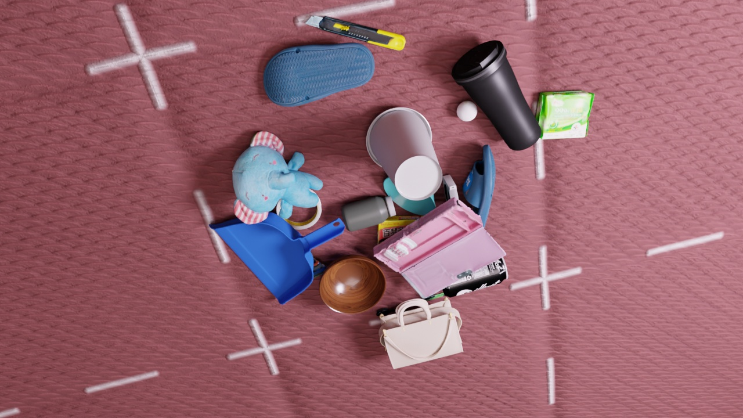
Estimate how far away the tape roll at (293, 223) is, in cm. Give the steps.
Opposite edges: (277, 214), (319, 199)
Actual size ~ 9.5 cm
Apparent size = sqrt((319 - 277)**2 + (214 - 199)**2) = 45 px
Focal length ~ 530 px
Depth = focal length * actual size / apparent size = 530 * 9.5 / 45 = 111.9 cm
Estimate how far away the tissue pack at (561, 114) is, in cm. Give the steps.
Opposite edges: (535, 114), (589, 114)
Actual size ~ 11.1 cm
Apparent size = 589 - 535 = 54 px
Depth = focal length * actual size / apparent size = 530 * 11.1 / 54 = 108.9 cm
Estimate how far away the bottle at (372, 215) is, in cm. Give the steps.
Opposite edges: (342, 218), (394, 205)
Actual size ~ 11.2 cm
Apparent size = sqrt((394 - 342)**2 + (218 - 205)**2) = 54 px
Depth = focal length * actual size / apparent size = 530 * 11.2 / 54 = 109.9 cm
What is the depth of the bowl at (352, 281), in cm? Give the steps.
Opposite edges: (319, 285), (385, 285)
Actual size ~ 15.0 cm
Apparent size = 385 - 319 = 66 px
Depth = focal length * actual size / apparent size = 530 * 15.0 / 66 = 120.5 cm
